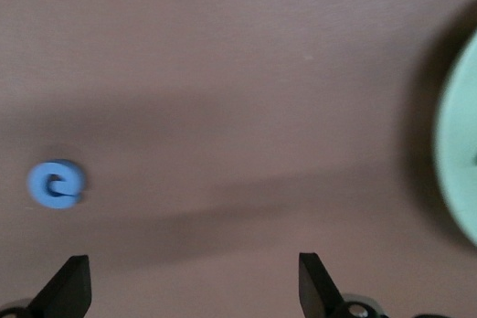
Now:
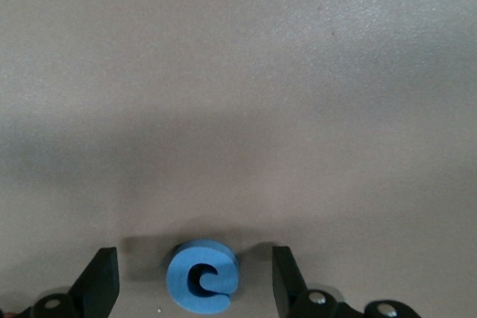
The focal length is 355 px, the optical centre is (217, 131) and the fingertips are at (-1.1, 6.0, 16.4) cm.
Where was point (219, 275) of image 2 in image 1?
[64, 182]
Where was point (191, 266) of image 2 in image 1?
[45, 175]
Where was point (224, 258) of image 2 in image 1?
[69, 172]
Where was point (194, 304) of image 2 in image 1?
[47, 201]
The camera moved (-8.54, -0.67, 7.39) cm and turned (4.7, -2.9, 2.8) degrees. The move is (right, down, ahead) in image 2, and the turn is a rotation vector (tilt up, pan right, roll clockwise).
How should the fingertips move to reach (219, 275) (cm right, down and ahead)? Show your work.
In image 1: (64, 182)
Lens distortion: small
With the camera's turn undone = (64, 182) rotated by (-4.7, 2.9, -2.8) degrees = (86, 218)
Shift in x = 86 - 219 = -133 px
Pixels from centre = 86 - 217 = -131 px
Depth = (focal length · move right - pixels from centre · move ahead) / shift = (355 · (-8.54) - (-131) · 7.39) / (-133) = (-3031.7 - (-968.09)) / (-133) = -2063.61 / (-133) = 15.5 cm
Right of the camera = (x - centre x) · depth / focal length = (219 - 217) · 15.5 / 355 = 0.1 cm
Down from the camera = (y - centre y) · depth / focal length = (275 - 131) · 15.5 / 355 = 6.3 cm
From the fingertips = (right, down, depth) - fingertips = (0.1, 6.3, 15.5) - (-1.1, 6.0, 16.4) = (1.2, 0.3, -0.9) cm
If I closed now, would that point be between the fingertips? yes
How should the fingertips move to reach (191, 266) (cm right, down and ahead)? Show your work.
In image 1: (45, 175)
Lens distortion: small
With the camera's turn undone = (45, 175) rotated by (-4.7, 2.9, -2.8) degrees = (67, 211)
Shift in x = 67 - 191 = -124 px
Pixels from centre = 67 - 217 = -150 px
Depth = (focal length · move right - pixels from centre · move ahead) / shift = (355 · (-8.54) - (-150) · 7.39) / (-124) = (-3031.7 - (-1108.5)) / (-124) = -1923.2 / (-124) = 15.5 cm
Right of the camera = (x - centre x) · depth / focal length = (191 - 217) · 15.5 / 355 = -1.1 cm
Down from the camera = (y - centre y) · depth / focal length = (266 - 131) · 15.5 / 355 = 5.9 cm
From the fingertips = (right, down, depth) - fingertips = (-1.1, 5.9, 15.5) - (-1.1, 6.0, 16.4) = (0.0, -0.1, -0.9) cm
If I closed now, would that point be between the fingertips? yes
